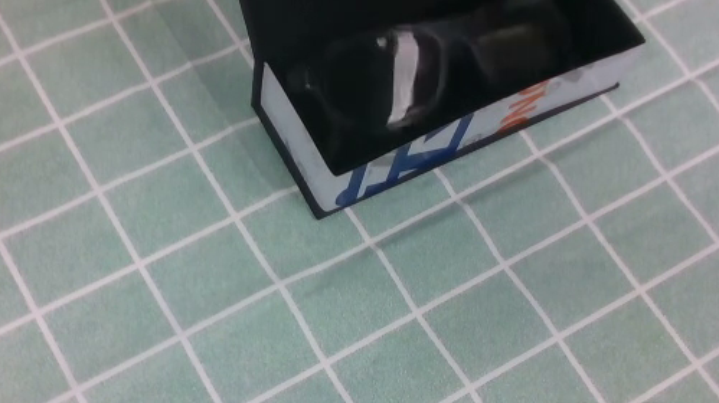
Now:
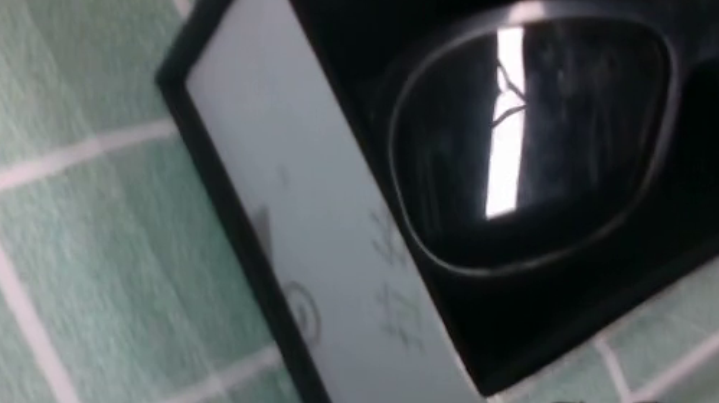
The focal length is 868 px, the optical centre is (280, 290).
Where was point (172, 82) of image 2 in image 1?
[254, 102]
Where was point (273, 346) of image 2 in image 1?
[295, 185]
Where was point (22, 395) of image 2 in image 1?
[214, 202]
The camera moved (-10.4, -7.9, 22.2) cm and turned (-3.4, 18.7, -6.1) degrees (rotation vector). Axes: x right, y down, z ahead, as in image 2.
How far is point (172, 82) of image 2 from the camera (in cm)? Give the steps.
Same point in image 1: (254, 102)
Lens distortion: small
Corrected for the turn = (254, 102) rotated by (3.4, -18.7, 6.1) degrees = (-20, 15)
Parallax in x = -20 - 172 = -192 px
Pixels from centre = -20 - 280 = -300 px
Depth = (focal length * move right - pixels from centre * move ahead) / parallax = (868 * (-10.4) - (-300) * 22.2) / (-192) = (-9027.2 - (-6660)) / (-192) = -2367.2 / (-192) = 12.3 cm
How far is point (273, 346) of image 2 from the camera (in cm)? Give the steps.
Same point in image 1: (295, 185)
Lens distortion: small
Corrected for the turn = (295, 185) rotated by (3.4, -18.7, 6.1) degrees = (17, 112)
Parallax in x = 17 - 273 = -256 px
Pixels from centre = 17 - 280 = -263 px
Depth = (focal length * move right - pixels from centre * move ahead) / parallax = (868 * (-10.4) - (-263) * 22.2) / (-256) = (-9027.2 - (-5838.6)) / (-256) = -3188.6 / (-256) = 12.5 cm
